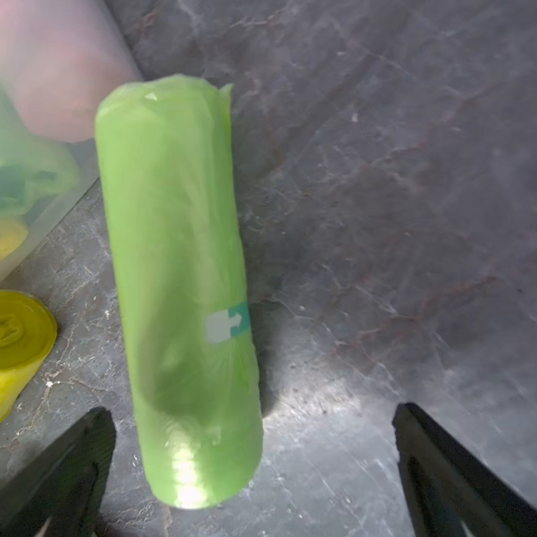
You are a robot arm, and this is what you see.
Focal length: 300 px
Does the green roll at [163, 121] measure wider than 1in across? yep
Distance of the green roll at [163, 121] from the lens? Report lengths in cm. 9.9cm
